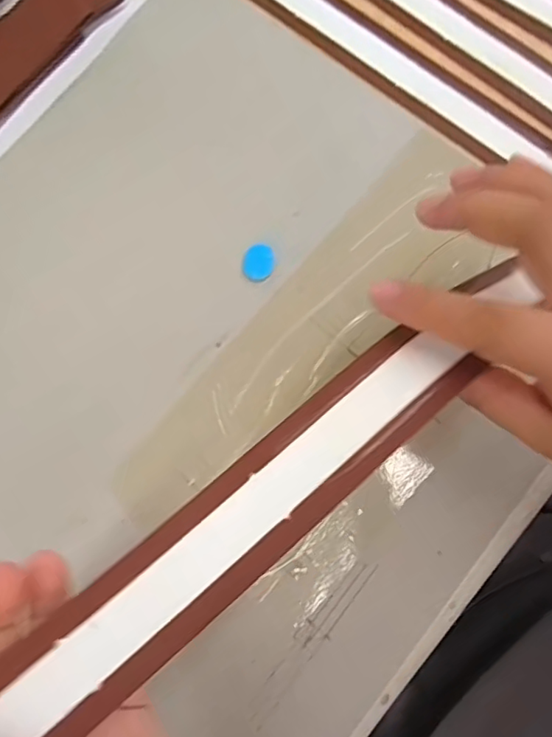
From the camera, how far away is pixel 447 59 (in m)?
0.369

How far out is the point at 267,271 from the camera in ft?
1.133

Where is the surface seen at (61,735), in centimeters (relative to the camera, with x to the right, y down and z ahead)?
(-6.3, 11.1, 17.5)

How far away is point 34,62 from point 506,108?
29.1 centimetres

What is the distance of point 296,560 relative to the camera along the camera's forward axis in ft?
0.997

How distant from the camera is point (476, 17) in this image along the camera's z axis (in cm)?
37.5

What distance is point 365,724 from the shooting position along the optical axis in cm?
28.6

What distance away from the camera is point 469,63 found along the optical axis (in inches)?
14.41

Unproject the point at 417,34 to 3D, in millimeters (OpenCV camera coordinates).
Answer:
(92, -210, 375)

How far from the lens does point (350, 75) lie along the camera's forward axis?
37.4cm

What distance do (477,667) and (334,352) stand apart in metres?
0.211

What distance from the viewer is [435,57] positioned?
0.370 m

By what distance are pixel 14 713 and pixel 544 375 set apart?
0.195m

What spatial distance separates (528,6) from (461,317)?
0.290 meters

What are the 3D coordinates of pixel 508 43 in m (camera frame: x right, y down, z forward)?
(0.148, -0.201, 0.365)

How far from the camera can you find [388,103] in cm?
36.6
